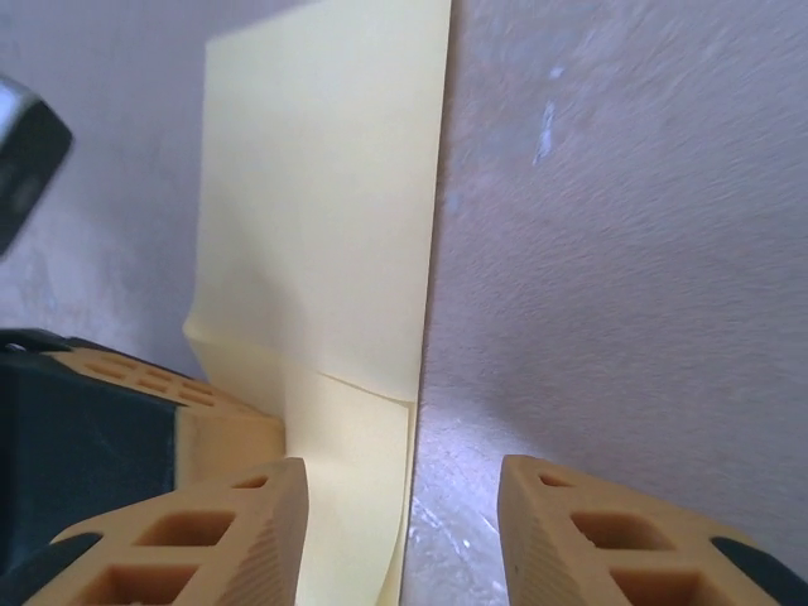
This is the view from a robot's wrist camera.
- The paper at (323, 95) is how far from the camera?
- 137 mm
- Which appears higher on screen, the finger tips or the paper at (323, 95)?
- the paper at (323, 95)
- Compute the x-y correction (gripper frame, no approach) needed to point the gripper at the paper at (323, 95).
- left 23 mm, then up 61 mm
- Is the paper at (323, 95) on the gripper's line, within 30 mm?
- no
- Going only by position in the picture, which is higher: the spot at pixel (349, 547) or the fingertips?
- the fingertips
